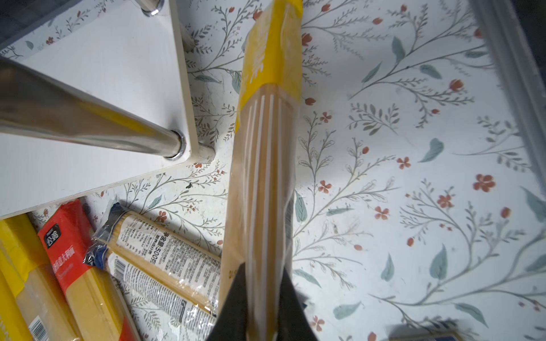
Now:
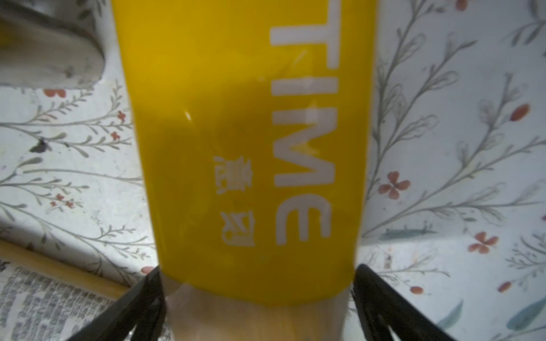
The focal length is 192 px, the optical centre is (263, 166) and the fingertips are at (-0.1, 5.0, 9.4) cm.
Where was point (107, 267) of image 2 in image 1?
[202, 242]
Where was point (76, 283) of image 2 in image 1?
[191, 245]
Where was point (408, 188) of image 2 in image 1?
[331, 187]
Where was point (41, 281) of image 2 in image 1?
[179, 241]
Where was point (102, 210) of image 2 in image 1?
[205, 211]
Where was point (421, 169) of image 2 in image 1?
[334, 178]
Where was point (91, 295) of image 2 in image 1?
[196, 250]
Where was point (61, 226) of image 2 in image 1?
[188, 220]
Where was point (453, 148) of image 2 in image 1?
[344, 167]
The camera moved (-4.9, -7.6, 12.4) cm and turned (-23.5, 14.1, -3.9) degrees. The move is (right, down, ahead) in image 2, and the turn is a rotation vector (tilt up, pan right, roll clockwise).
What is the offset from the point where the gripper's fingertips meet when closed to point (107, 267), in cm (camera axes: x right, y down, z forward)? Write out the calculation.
In image 1: (202, 242)
Lens distortion: small
Without the rotation = (202, 242) rotated by (23.5, -14.1, 3.9) degrees = (148, 157)
Disparity in y = 157 − 267 = -110 px
Pixels from centre = 157 − 166 = -9 px
Depth = (focal length × move down − pixels from centre × move ahead) / disparity = (192 × (-7.6) − (-9) × 12.4) / (-110) = (-1459.2 − (-111.6)) / (-110) = -1347.6 / (-110) = 12.3 cm
Right of the camera ≈ -10.0 cm
Down from the camera ≈ 6.1 cm
From the fingertips = (right, down, depth) − fingertips = (-10.0, 6.1, 12.3) − (-0.1, 5.0, 9.4) = (-9.9, 1.1, 2.9) cm
Between the fingers? no
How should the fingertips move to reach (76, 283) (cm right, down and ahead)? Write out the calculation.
In image 1: (191, 245)
Lens distortion: small
Without the rotation = (191, 245) rotated by (23.5, -14.1, 3.9) degrees = (135, 160)
Disparity in y = 160 − 283 = -123 px
Pixels from centre = 160 − 166 = -6 px
Depth = (focal length × move down − pixels from centre × move ahead) / disparity = (192 × (-7.6) − (-6) × 12.4) / (-123) = (-1459.2 − (-74.4)) / (-123) = -1384.8 / (-123) = 11.3 cm
Right of the camera ≈ -11.0 cm
Down from the camera ≈ 6.5 cm
From the fingertips = (right, down, depth) − fingertips = (-11.0, 6.5, 11.3) − (-0.1, 5.0, 9.4) = (-10.9, 1.5, 1.9) cm
Between the fingers? no
